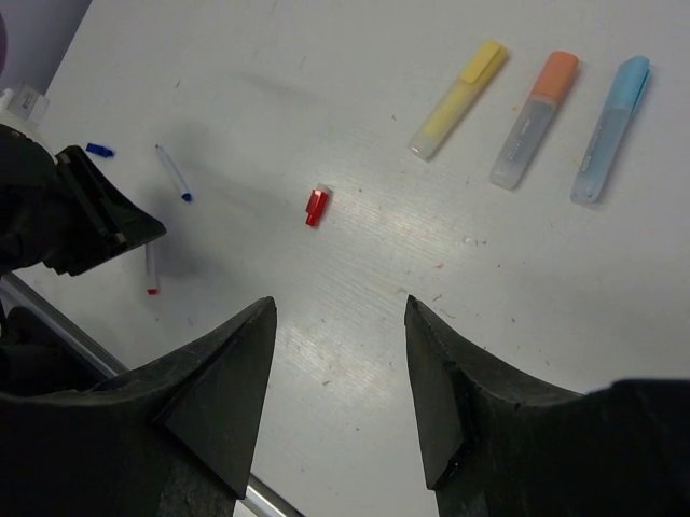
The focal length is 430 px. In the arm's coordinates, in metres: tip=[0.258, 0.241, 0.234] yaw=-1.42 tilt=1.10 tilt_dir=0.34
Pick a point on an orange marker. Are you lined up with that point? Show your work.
Orange marker: at (552, 86)
Where the gripper would land if lowered vertically: (443, 326)
Offset right in the picture ≈ 0.099 m
Offset up in the picture ≈ 0.191 m
Picture right, in the arm's axes = (cos(yaw), sin(yaw)) = (cos(-1.42), sin(-1.42)) = (0.150, -0.989)
Picture up, in the arm's axes = (-sin(yaw), cos(yaw)) = (0.989, 0.150)
Move = offset right * picture right + offset up * picture up = 0.099 * (0.150, -0.989) + 0.191 * (0.989, 0.150) = (0.204, -0.069) m
New position = tip + move = (0.258, 0.241) + (0.204, -0.069) = (0.462, 0.172) m
Length of the move = sqrt(0.204^2 + (-0.069)^2) = 0.215 m
Lined up (within 0.02 m)? 0.215 >= 0.02, so no
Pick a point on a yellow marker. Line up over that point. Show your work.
Yellow marker: at (492, 54)
Where the gripper would land if lowered vertically: (443, 326)
Offset right in the picture ≈ 0.055 m
Offset up in the picture ≈ 0.232 m
Picture right, in the arm's axes = (cos(yaw), sin(yaw)) = (cos(-1.42), sin(-1.42)) = (0.150, -0.989)
Picture up, in the arm's axes = (-sin(yaw), cos(yaw)) = (0.989, 0.150)
Move = offset right * picture right + offset up * picture up = 0.055 * (0.150, -0.989) + 0.232 * (0.989, 0.150) = (0.238, -0.020) m
New position = tip + move = (0.258, 0.241) + (0.238, -0.020) = (0.496, 0.221) m
Length of the move = sqrt(0.238^2 + (-0.020)^2) = 0.239 m
Lined up before the move (within 0.02 m)? 0.239 >= 0.02, so no
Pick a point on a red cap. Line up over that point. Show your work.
Red cap: at (317, 204)
Where the gripper would land if lowered vertically: (443, 326)
Offset right in the picture ≈ -0.111 m
Offset up in the picture ≈ 0.116 m
Picture right, in the arm's axes = (cos(yaw), sin(yaw)) = (cos(-1.42), sin(-1.42)) = (0.150, -0.989)
Picture up, in the arm's axes = (-sin(yaw), cos(yaw)) = (0.989, 0.150)
Move = offset right * picture right + offset up * picture up = -0.111 * (0.150, -0.989) + 0.116 * (0.989, 0.150) = (0.098, 0.127) m
New position = tip + move = (0.258, 0.241) + (0.098, 0.127) = (0.356, 0.368) m
Length of the move = sqrt(0.098^2 + 0.127^2) = 0.160 m
Lined up before the move (within 0.02 m)? 0.160 >= 0.02, so no
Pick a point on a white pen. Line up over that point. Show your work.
White pen: at (168, 166)
Where the gripper would land if lowered vertically: (443, 326)
Offset right in the picture ≈ -0.303 m
Offset up in the picture ≈ 0.185 m
Picture right, in the arm's axes = (cos(yaw), sin(yaw)) = (cos(-1.42), sin(-1.42)) = (0.150, -0.989)
Picture up, in the arm's axes = (-sin(yaw), cos(yaw)) = (0.989, 0.150)
Move = offset right * picture right + offset up * picture up = -0.303 * (0.150, -0.989) + 0.185 * (0.989, 0.150) = (0.138, 0.327) m
New position = tip + move = (0.258, 0.241) + (0.138, 0.327) = (0.396, 0.568) m
Length of the move = sqrt(0.138^2 + 0.327^2) = 0.355 m
Lined up before the move (within 0.02 m)? 0.355 >= 0.02, so no
